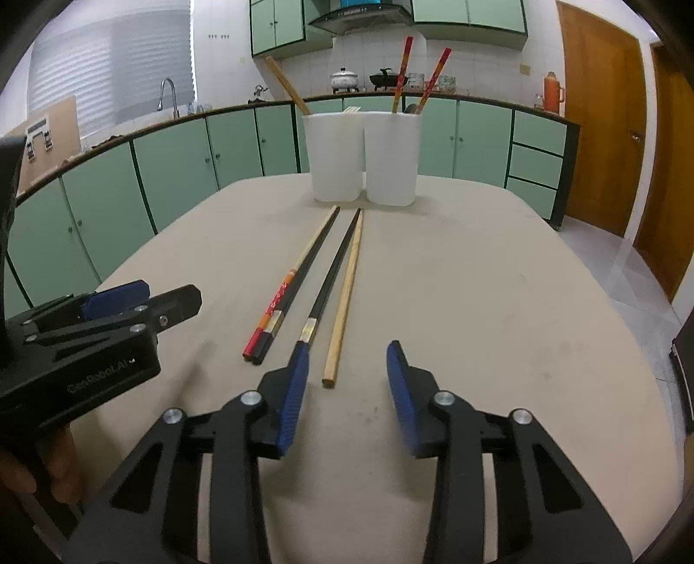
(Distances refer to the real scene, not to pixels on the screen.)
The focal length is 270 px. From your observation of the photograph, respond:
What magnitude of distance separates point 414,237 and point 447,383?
16.4cm

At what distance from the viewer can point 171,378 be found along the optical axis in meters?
0.13

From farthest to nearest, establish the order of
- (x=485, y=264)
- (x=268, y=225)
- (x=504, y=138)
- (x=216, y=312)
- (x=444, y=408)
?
(x=504, y=138) > (x=268, y=225) > (x=485, y=264) > (x=216, y=312) > (x=444, y=408)

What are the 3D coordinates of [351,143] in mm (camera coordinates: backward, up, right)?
(-297, 174, 3)

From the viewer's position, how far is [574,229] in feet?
4.71

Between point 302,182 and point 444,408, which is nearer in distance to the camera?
point 444,408

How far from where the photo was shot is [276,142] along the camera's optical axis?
1.80 meters

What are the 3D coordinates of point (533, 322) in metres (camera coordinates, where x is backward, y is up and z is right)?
(-0.156, -0.027, 0.132)

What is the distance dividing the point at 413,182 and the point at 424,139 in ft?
5.03

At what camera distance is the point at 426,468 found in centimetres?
9.3

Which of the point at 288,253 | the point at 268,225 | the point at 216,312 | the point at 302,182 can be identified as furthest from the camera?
the point at 302,182

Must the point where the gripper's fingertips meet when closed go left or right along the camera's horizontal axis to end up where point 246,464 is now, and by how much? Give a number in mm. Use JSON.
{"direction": "left", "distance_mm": 26}

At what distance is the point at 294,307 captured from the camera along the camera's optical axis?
0.18 metres

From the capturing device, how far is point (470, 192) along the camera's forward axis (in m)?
0.38

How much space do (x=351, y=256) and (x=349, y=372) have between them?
11.6cm

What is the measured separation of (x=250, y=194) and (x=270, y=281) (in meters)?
0.28

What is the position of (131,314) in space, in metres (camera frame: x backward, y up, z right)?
(-0.086, -0.013, -0.093)

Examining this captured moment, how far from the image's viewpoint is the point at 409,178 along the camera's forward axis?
31.2 centimetres

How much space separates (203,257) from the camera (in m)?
0.25

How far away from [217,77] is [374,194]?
231.1 cm

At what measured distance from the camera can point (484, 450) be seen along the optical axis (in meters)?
0.06

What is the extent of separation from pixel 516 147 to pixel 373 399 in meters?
1.78

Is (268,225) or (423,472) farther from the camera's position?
(268,225)

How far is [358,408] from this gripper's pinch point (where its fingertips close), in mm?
26

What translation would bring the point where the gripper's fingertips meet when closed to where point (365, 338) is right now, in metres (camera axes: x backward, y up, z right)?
(-0.030, 0.004, 0.009)

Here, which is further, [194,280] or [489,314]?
[194,280]

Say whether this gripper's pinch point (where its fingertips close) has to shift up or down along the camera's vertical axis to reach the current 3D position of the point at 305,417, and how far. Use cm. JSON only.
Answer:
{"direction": "down", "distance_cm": 2.8}
